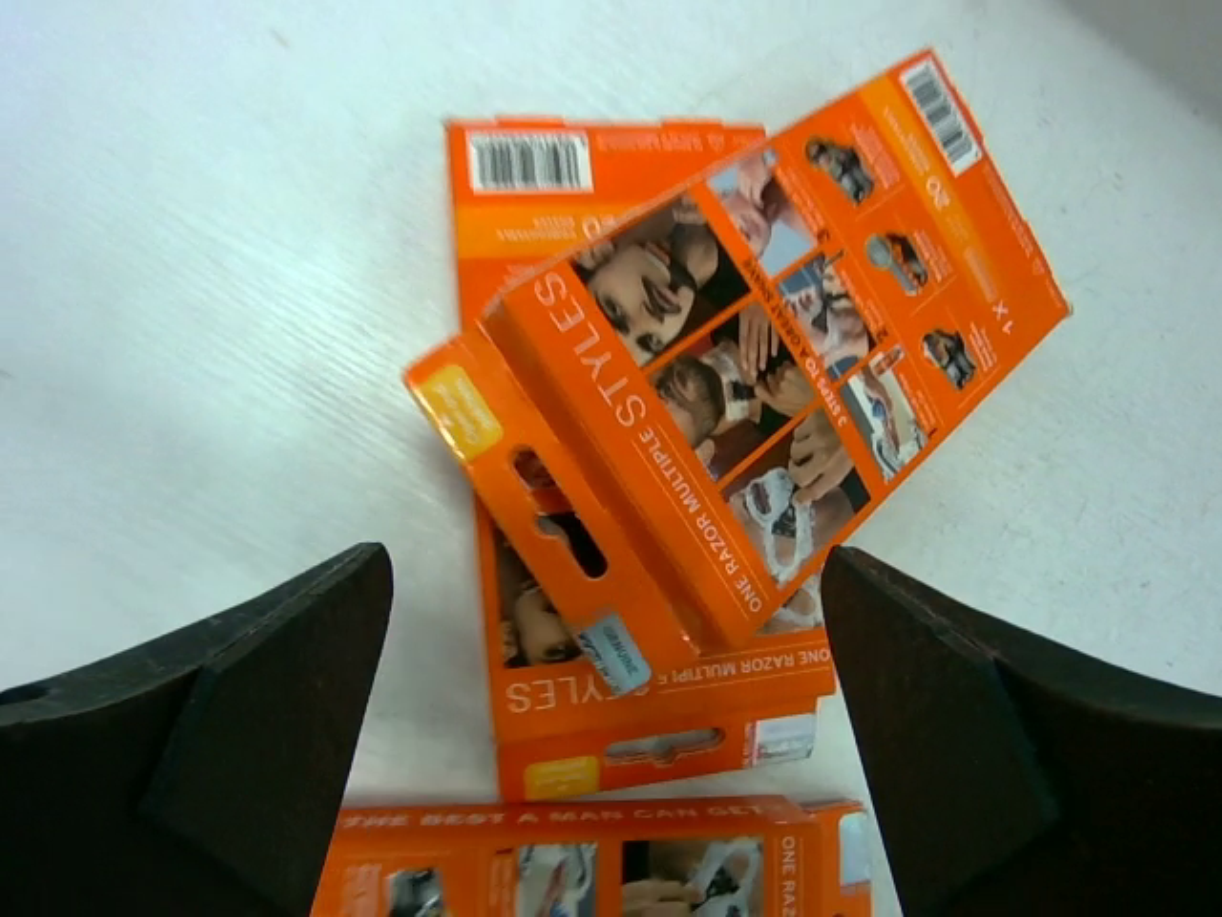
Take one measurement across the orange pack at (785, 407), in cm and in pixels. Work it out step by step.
Real span ~ 9.7 cm
Edges: (658, 198), (857, 525)
Span in the image = sqrt((857 - 658)**2 + (525 - 198)**2) = 383 px
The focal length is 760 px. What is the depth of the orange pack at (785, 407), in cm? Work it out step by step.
Depth = focal length * real span / span in the image = 760 * 9.7 / 383 = 19.2 cm
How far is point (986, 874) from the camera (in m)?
0.083
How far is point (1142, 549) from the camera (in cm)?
26.9
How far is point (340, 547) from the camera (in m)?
0.216
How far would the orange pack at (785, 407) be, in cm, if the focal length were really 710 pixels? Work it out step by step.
Depth = focal length * real span / span in the image = 710 * 9.7 / 383 = 18.0 cm
